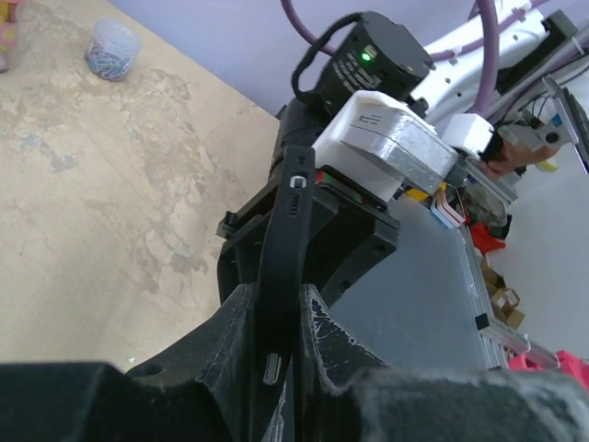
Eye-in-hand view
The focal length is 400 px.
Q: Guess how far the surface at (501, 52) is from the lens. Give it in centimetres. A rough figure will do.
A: 37
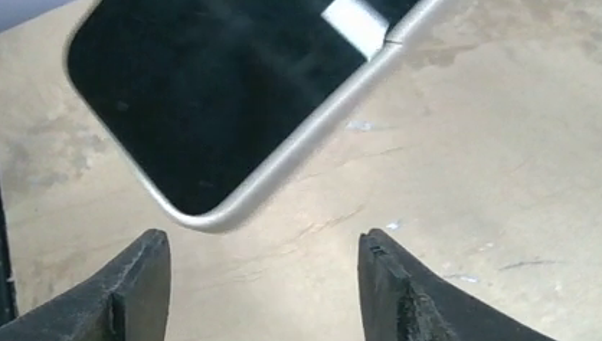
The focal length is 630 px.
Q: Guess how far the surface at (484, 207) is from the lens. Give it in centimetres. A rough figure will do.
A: 36
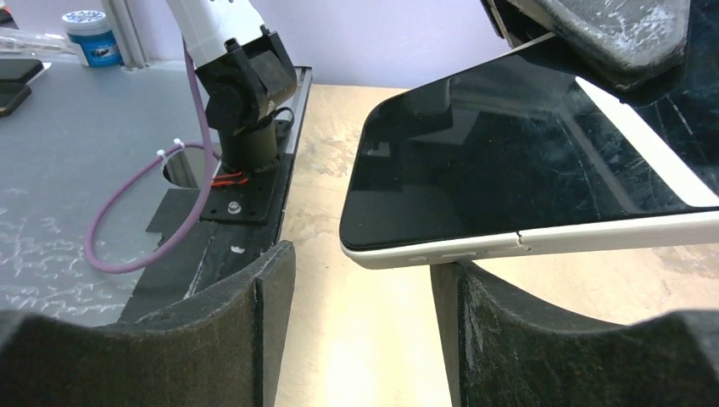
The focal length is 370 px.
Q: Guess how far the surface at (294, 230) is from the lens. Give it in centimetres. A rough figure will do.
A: 39
